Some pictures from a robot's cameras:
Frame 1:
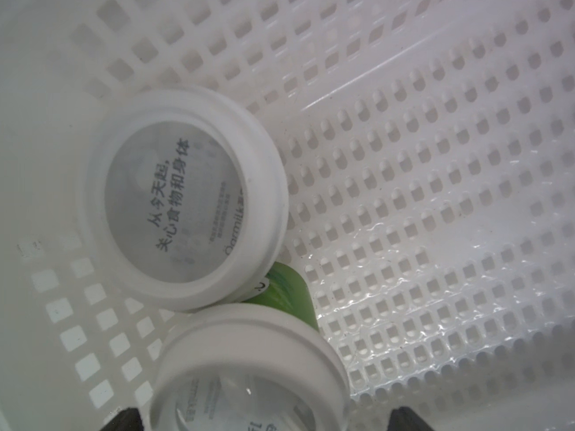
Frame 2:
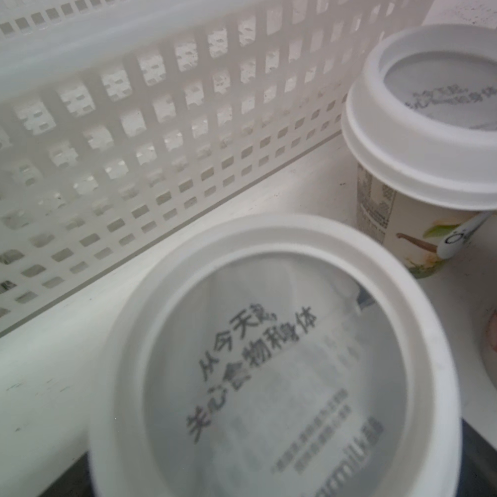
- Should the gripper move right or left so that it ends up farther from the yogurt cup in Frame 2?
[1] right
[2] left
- 2
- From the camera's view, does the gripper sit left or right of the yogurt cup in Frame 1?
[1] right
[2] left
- 1
